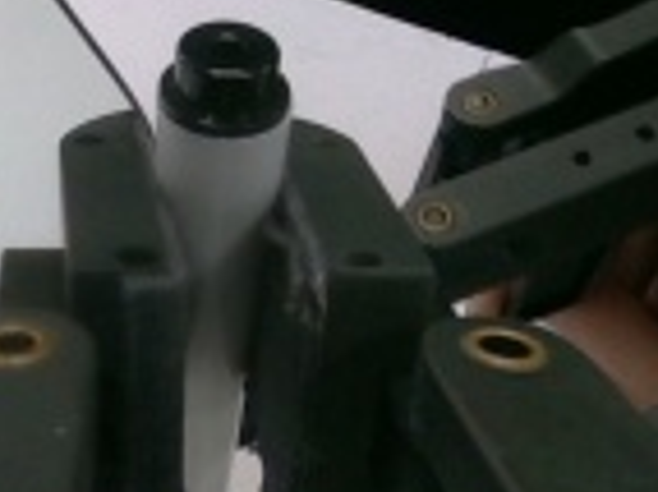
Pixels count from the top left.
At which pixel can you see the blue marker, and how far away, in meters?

can't see any blue marker

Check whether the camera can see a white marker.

yes

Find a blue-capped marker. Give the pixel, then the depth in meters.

not found

